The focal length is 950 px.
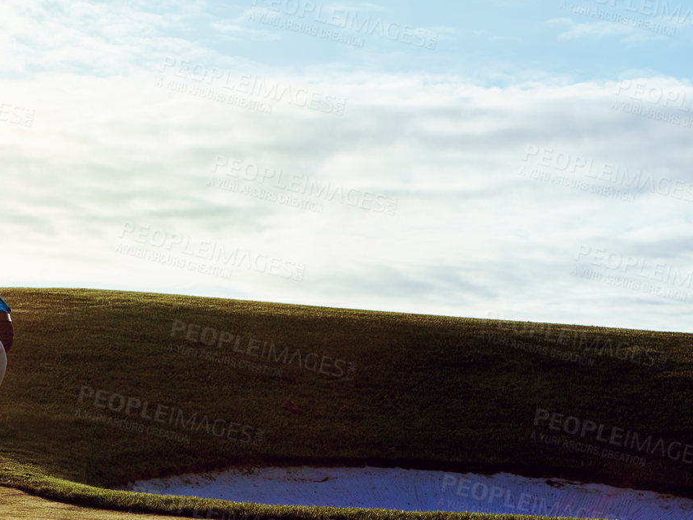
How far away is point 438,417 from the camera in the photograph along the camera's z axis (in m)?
26.2

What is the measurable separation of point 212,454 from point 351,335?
34.1ft

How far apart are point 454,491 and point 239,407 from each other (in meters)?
6.25

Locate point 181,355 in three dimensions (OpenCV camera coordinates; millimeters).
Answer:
(-4993, 2905, 28380)

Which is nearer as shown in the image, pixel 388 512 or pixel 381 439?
pixel 388 512

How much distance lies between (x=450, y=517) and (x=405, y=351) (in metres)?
18.1

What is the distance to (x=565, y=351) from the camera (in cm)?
3209

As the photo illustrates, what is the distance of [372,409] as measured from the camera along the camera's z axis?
2630 cm

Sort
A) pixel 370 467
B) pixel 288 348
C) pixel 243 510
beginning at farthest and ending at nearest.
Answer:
pixel 288 348 > pixel 370 467 > pixel 243 510

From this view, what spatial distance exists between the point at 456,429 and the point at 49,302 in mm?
15559

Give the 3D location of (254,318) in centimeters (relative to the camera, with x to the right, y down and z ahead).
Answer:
(-319, 202, 3268)

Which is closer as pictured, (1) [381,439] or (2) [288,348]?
(1) [381,439]

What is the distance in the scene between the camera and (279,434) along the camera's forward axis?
24.0m

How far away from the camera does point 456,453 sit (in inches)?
951

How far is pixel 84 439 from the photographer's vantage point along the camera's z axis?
21345 mm

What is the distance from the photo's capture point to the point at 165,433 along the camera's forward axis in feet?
75.6

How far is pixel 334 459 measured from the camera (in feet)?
74.3

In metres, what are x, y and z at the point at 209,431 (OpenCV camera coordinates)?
(-3.45, 4.30, 23.57)

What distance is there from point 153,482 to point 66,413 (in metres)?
3.79

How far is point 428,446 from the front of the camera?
80.0 ft

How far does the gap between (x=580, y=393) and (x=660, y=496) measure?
5451 mm

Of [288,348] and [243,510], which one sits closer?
[243,510]

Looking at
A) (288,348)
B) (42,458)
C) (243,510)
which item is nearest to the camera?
(243,510)
